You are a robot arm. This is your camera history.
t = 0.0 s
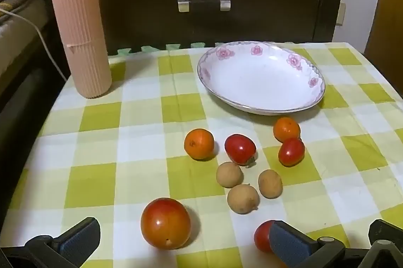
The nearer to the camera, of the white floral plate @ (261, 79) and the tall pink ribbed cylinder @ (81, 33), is the tall pink ribbed cylinder.
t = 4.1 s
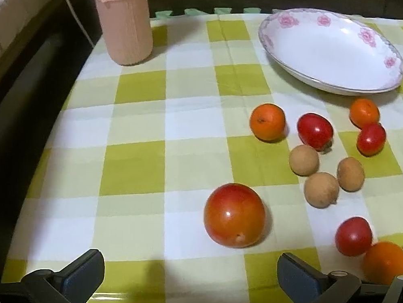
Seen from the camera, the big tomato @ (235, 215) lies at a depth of 190mm.
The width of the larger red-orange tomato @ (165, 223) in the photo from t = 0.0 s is 42mm.
